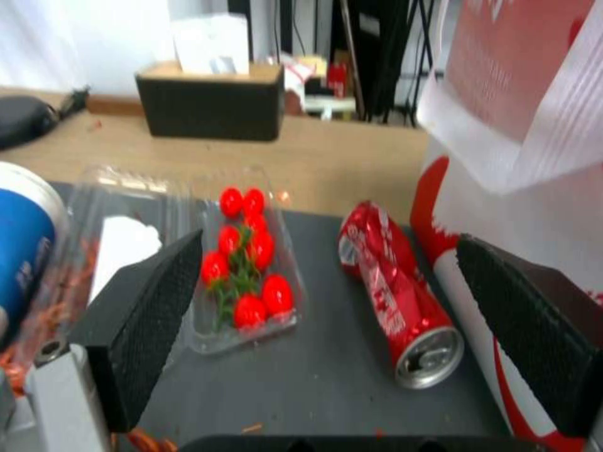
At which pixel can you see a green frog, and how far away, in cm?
not in frame

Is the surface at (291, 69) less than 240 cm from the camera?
yes

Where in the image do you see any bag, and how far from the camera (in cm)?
(540, 206), 16.6 cm

